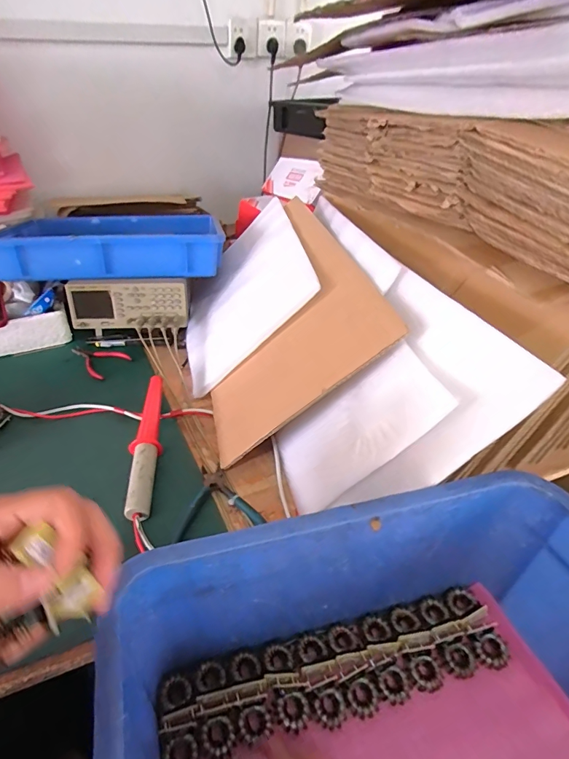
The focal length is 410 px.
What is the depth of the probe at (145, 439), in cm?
57.5
